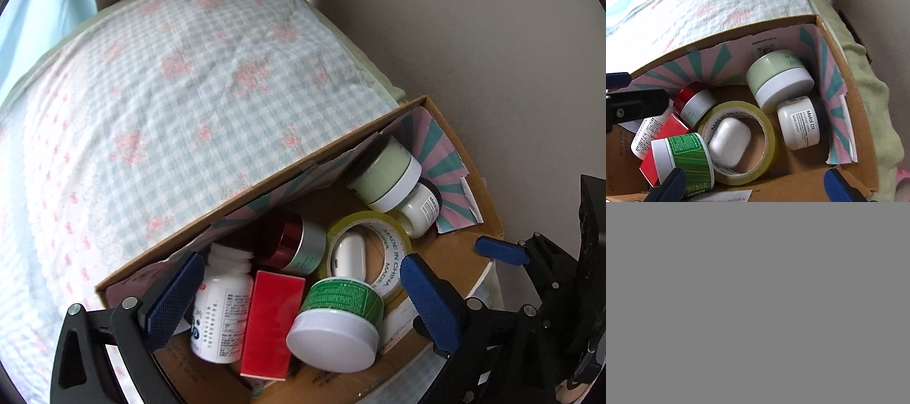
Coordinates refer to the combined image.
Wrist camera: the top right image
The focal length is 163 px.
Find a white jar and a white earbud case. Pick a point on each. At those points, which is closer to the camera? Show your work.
White jar: at (799, 126), depth ≈ 15.1 cm
White earbud case: at (730, 144), depth ≈ 18.9 cm
Compare the depths: 15.1 < 18.9
Closer to the camera: white jar
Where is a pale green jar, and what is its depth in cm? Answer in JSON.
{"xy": [778, 78], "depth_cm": 15.0}
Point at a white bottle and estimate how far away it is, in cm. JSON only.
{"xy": [644, 139], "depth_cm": 19.8}
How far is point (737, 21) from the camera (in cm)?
26.9
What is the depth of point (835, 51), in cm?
11.4
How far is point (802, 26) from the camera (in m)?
0.137
